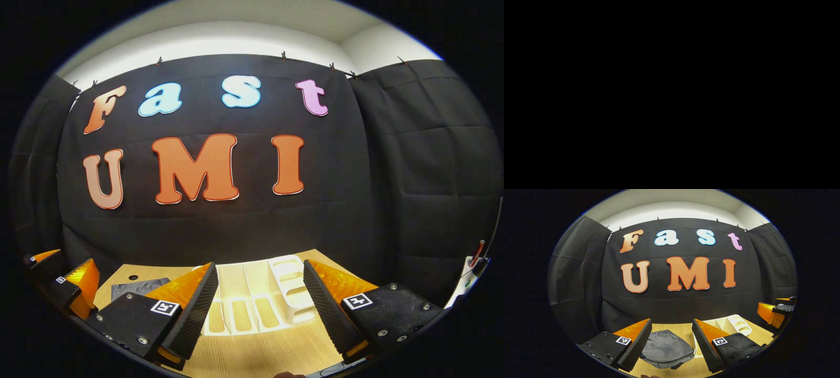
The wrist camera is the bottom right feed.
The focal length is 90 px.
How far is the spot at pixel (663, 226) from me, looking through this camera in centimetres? About 65.5 cm from the camera.
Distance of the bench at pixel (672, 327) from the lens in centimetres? 68.6 cm.
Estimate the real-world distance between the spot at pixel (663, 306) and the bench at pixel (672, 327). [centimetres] roughly 24.5 cm
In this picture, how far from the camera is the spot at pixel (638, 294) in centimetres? It's about 73.9 cm away.
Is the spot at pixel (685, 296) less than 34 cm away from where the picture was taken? No
